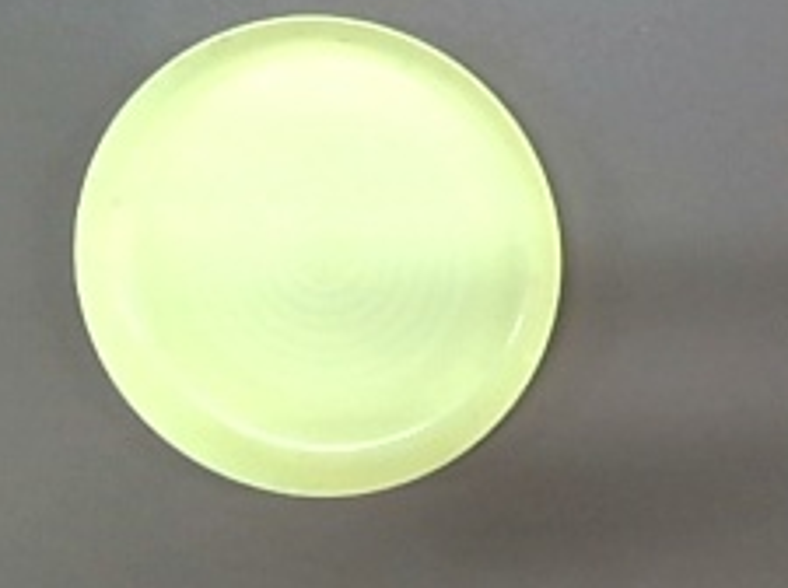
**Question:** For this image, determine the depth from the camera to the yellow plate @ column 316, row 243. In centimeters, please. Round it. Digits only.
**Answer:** 54

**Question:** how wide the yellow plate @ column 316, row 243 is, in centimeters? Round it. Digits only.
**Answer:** 19

